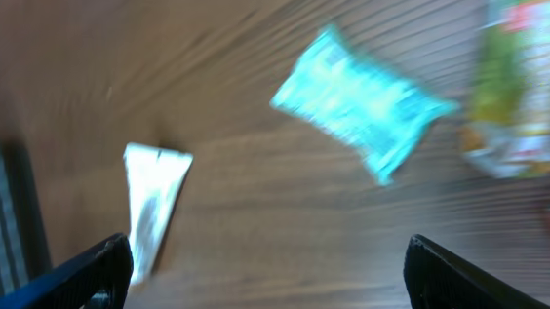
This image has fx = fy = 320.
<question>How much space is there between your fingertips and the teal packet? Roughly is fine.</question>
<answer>186 millimetres</answer>
